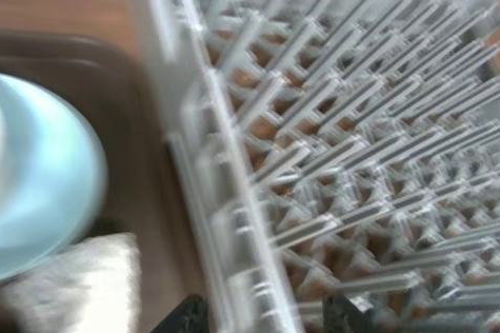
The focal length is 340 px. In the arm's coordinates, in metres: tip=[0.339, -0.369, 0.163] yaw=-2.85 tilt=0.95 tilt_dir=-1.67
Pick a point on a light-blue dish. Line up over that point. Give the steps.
Light-blue dish: at (47, 209)
Where the gripper would land: (143, 322)
Gap right in the picture ≈ -0.070 m
Gap up in the picture ≈ 0.064 m
Picture right, in the arm's axes = (cos(yaw), sin(yaw)) = (cos(-2.85), sin(-2.85)) = (-0.958, -0.287)
Picture up, in the arm's axes = (-sin(yaw), cos(yaw)) = (0.287, -0.958)
Move = gap right · picture right + gap up · picture up = -0.070 · (-0.958, -0.287) + 0.064 · (0.287, -0.958) = (0.085, -0.041) m
Target = tip + move = (0.339, -0.369) + (0.085, -0.041) = (0.424, -0.410) m
Distance to move = √(0.085² + (-0.041)²) = 0.094 m
Already lined up (within 0.02 m)? 0.094 ≥ 0.02, so no
